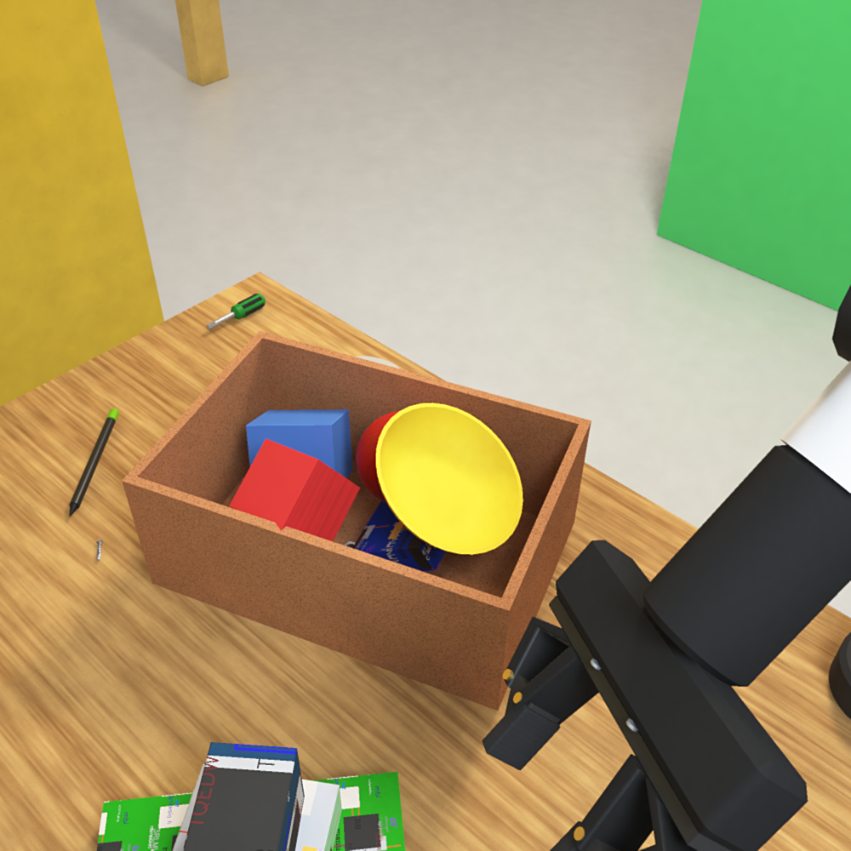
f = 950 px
**I'd like the distance from the camera to the bowl at pixel x=448, y=478. Use centimeters. Leave out the unit.**
73.0

**I'd like the distance from the camera to the screwdriver at pixel x=241, y=310. Use centimeters. Leave out the unit.**
104.0

**I'd like the distance from the camera to the cube at pixel x=295, y=491. Use centimeters. Leave out the unit.**
67.2

**I'd like the distance from the camera to the pen at pixel x=93, y=461. Use centimeters. Leave out the unit.**
87.1

**I'd like the distance from the camera to the spot at pixel x=394, y=359. Use centimeters. Leave out the unit.**
100.0

